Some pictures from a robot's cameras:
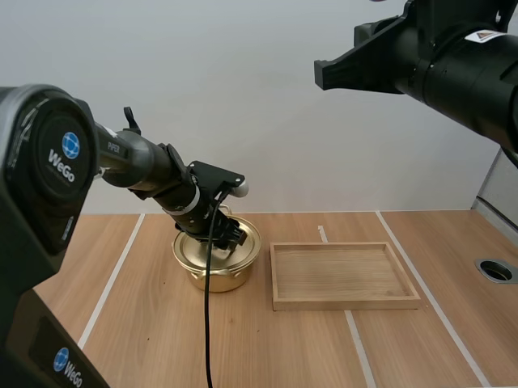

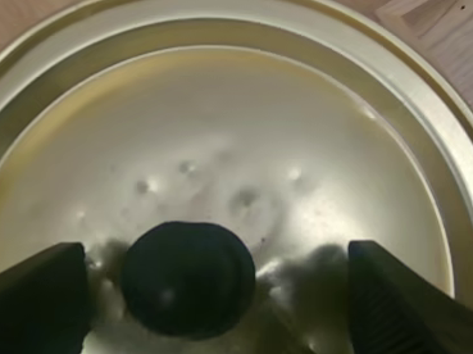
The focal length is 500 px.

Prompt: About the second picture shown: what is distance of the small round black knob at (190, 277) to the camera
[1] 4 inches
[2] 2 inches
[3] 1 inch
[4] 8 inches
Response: 1

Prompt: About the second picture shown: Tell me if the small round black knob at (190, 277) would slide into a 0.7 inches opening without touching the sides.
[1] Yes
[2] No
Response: 2

